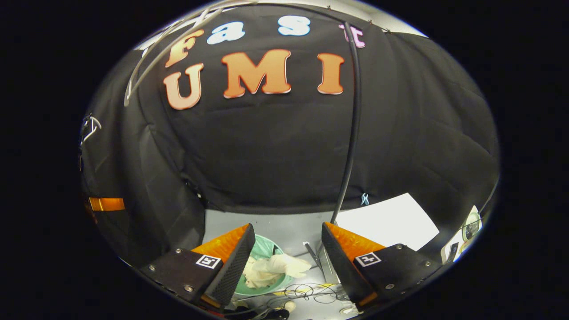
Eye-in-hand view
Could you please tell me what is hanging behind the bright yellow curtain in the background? The curtain in the background is actually black, and I can't see what is behind it.
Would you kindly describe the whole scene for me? This is a wide fisheye view from a gripper with two orange and black fingers, facing a dark fabric backdrop with large decorative letters on it. Below, a green container holding pale, crumpled material sits on a light surface near some tangled cables. A flat white sheet or panel lies to the right.
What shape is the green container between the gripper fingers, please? The green container looks round, like a bowl or basin.
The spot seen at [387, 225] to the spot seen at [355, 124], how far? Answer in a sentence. distance from the spot seen at [387, 225] to the spot seen at [355, 124] is roughly 64.8 centimetres
